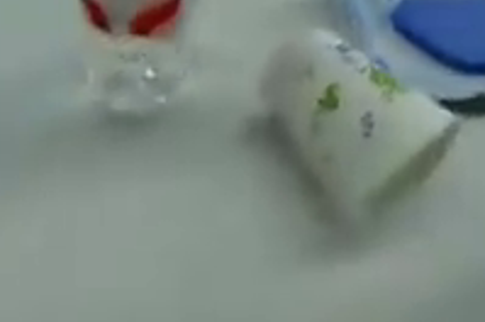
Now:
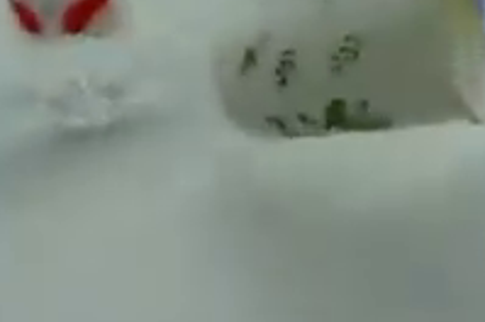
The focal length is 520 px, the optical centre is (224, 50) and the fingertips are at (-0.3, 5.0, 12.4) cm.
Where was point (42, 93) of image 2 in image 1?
[94, 74]
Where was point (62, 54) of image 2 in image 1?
[124, 48]
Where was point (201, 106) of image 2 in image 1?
[246, 110]
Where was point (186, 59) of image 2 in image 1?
[238, 63]
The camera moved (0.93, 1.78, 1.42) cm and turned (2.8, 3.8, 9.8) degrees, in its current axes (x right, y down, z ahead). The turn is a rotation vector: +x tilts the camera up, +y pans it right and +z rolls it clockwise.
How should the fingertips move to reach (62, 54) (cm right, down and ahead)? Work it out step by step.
Same point in image 1: (124, 48)
Lens distortion: small
Corrected for the turn = (124, 48) rotated by (-2.8, -3.8, -9.8) degrees = (91, 94)
Parallax in y = 94 − 54 = 40 px
Pixels from centre = 94 − 50 = 44 px
Depth = (focal length × move down − pixels from centre × move ahead) / parallax = (520 × 1.78 − 44 × 1.42) / 40 = (925.6 − 62.48) / 40 = 863.12 / 40 = 21.6 cm
Right of the camera ≈ -7.0 cm
Down from the camera ≈ 0.2 cm
Offset = (right, down, depth) − fingertips = (-7.0, 0.2, 21.6) − (-0.3, 5.0, 12.4) = (-6.7, -4.8, 9.2) cm
Between the fingers? no
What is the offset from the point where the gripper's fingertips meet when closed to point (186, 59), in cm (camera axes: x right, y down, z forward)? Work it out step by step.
Same point in image 1: (238, 63)
Lens distortion: small
Corrected for the turn = (238, 63) rotated by (-2.8, -3.8, -9.8) degrees = (208, 89)
Parallax in y = 89 − 59 = 30 px
Pixels from centre = 89 − 50 = 39 px
Depth = (focal length × move down − pixels from centre × move ahead) / parallax = (520 × 1.78 − 39 × 1.42) / 30 = (925.6 − 55.38) / 30 = 870.22 / 30 = 29.0 cm
Right of the camera = (x − centre x) × depth / focal length = (186 − 224) × 29.0 / 520 = -2.1 cm
Down from the camera = (y − centre y) × depth / focal length = (59 − 50) × 29.0 / 520 = 0.5 cm
Offset = (right, down, depth) − fingertips = (-2.1, 0.5, 29.0) − (-0.3, 5.0, 12.4) = (-1.8, -4.5, 16.6) cm
Between the fingers? no
